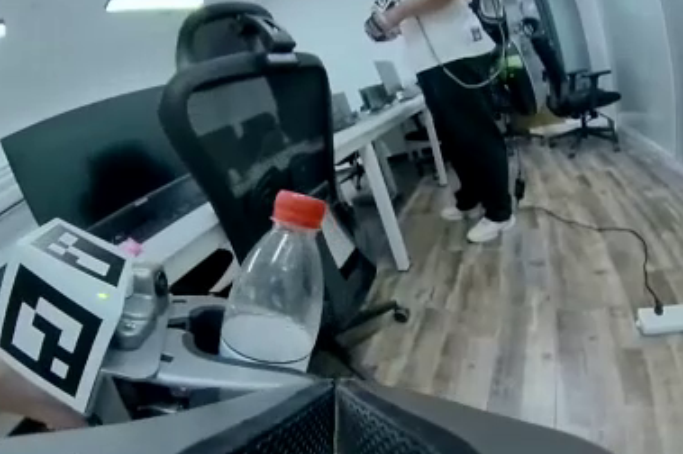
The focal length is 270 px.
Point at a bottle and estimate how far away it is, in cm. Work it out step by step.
Pixel: (273, 287)
Endpoints: (240, 266), (322, 291)
Size in the image = √((322 - 240)² + (291 - 266)²) = 86 px
Real size ≈ 5.0 cm
Distance from the camera = focal length · real size / size in the image = 270 · 5.0 / 86 = 15.7 cm
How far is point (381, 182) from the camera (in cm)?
124.2
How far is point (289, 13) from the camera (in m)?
2.979
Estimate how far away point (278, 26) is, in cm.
48.6
